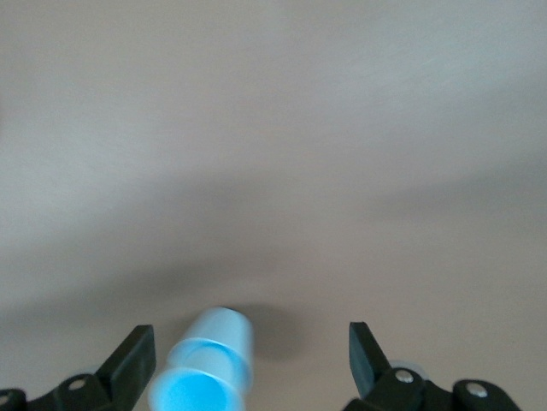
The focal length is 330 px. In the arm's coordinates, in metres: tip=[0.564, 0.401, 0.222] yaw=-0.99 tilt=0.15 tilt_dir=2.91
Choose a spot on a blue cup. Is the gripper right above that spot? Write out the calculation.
Blue cup: pixel (208, 374)
Where the gripper would land: (284, 217)
Gap right in the image ≈ -0.056 m
Gap up in the image ≈ -0.101 m
Image right, in the arm's axes = (cos(yaw), sin(yaw)) = (cos(-0.99), sin(-0.99)) = (0.549, -0.836)
Image up, in the arm's axes = (-sin(yaw), cos(yaw)) = (0.836, 0.549)
Move = gap right · image right + gap up · image up = -0.056 · (0.549, -0.836) + (-0.101) · (0.836, 0.549) = (-0.115, -0.009) m
Target = tip + move = (0.564, 0.401) + (-0.115, -0.009) = (0.449, 0.392) m
Length of the move = √((-0.115)² + (-0.009)²) = 0.115 m
Lined up (within 0.02 m)? 0.115 ≥ 0.02, so no
